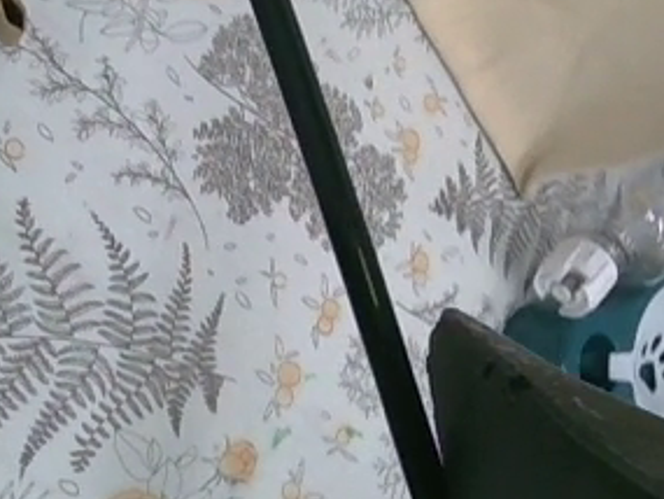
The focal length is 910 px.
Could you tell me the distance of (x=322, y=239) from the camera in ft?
1.369

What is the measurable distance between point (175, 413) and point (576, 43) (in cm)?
25.8

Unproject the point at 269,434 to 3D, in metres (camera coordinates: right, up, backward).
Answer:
(-0.028, -0.080, -0.397)

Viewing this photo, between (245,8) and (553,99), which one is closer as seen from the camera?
(245,8)

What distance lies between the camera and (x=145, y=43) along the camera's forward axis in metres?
0.361

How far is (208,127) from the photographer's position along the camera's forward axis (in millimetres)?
379

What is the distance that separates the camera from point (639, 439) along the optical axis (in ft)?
0.317

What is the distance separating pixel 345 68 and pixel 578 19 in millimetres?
112

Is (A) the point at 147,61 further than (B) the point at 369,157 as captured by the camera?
No

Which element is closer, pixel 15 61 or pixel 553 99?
pixel 15 61

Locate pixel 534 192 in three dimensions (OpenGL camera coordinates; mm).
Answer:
(107, 31, -511)

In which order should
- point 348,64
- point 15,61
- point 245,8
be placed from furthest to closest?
point 348,64
point 245,8
point 15,61

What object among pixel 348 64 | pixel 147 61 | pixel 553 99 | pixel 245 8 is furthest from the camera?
pixel 553 99

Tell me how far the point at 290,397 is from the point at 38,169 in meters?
0.151

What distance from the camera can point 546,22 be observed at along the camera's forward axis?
1.475 feet

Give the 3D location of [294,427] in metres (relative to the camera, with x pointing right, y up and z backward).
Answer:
(-0.018, -0.078, -0.405)

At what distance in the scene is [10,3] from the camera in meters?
0.318

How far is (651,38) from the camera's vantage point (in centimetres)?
42.7

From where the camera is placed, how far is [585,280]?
46.3 cm

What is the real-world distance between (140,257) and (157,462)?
0.270 feet

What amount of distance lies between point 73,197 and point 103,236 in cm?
2.0

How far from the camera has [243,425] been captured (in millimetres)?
388
